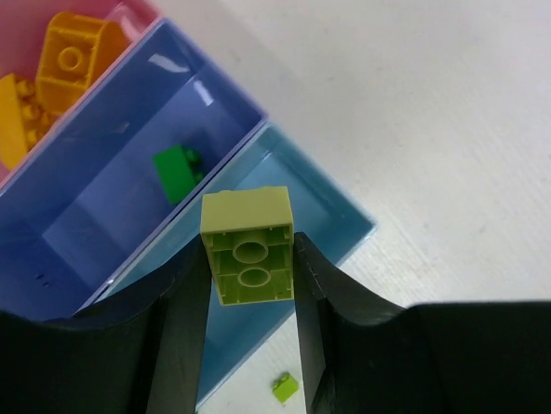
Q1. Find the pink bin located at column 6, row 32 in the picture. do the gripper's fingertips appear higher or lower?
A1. lower

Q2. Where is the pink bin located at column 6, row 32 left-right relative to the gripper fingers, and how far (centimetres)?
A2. left 14.0 centimetres

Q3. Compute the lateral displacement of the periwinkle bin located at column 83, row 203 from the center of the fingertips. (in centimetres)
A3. left 12.1 centimetres

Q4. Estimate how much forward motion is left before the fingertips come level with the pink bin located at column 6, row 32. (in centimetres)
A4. roughly 12.0 centimetres

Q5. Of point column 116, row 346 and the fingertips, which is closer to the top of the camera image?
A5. the fingertips

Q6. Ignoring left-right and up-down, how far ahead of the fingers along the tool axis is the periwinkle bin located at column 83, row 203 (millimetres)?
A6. roughly 76 millimetres

